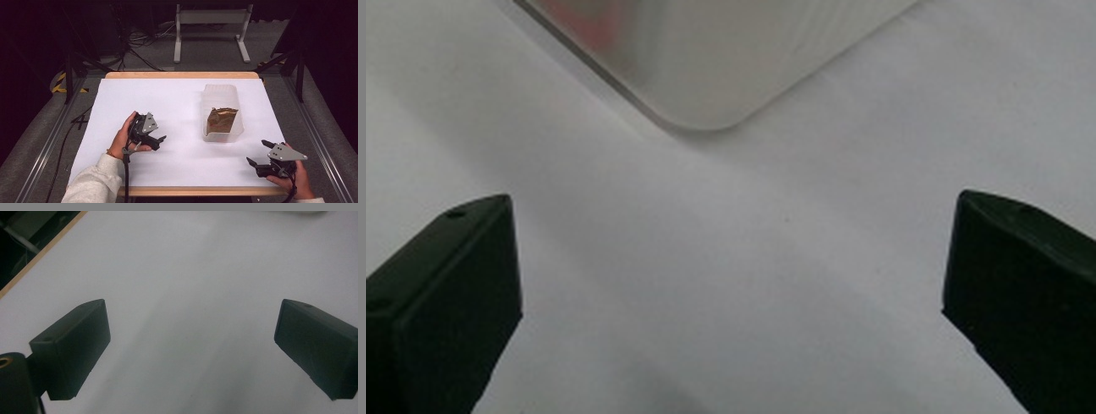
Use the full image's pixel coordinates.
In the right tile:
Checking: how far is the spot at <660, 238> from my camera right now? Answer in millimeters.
159 millimeters
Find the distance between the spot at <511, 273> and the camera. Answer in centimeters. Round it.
9 centimeters
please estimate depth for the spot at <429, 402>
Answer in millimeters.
64 millimeters
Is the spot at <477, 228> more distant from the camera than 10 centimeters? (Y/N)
N
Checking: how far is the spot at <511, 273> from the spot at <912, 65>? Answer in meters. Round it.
0.21 meters
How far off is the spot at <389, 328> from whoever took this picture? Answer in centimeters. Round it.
6 centimeters
